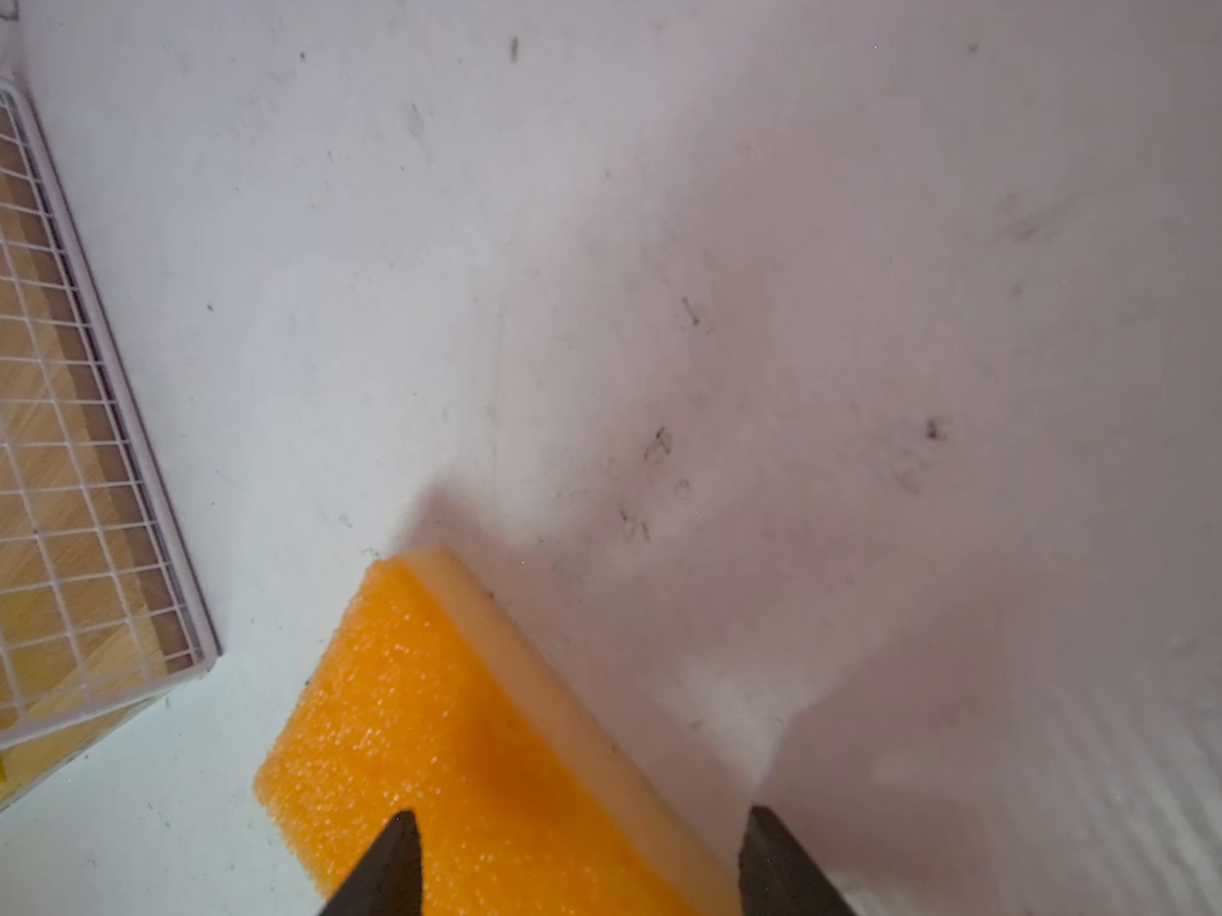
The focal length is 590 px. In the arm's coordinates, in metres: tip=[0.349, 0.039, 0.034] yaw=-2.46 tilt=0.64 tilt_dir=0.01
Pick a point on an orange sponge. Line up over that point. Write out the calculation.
Orange sponge: at (437, 739)
Going straight down, the gripper lands at: (574, 832)
Offset right in the picture ~ -0.027 m
Offset up in the picture ~ 0.009 m
Picture right, in the arm's axes = (cos(yaw), sin(yaw)) = (cos(-2.46), sin(-2.46)) = (-0.777, -0.630)
Picture up, in the arm's axes = (-sin(yaw), cos(yaw)) = (0.630, -0.777)
Move = offset right * picture right + offset up * picture up = -0.027 * (-0.777, -0.630) + 0.009 * (0.630, -0.777) = (0.027, 0.010) m
New position = tip + move = (0.349, 0.039) + (0.027, 0.010) = (0.376, 0.049) m
Length of the move = sqrt(0.027**2 + 0.010**2) = 0.029 m
Lined up already (within 0.02 m)? 0.029 >= 0.02, so no
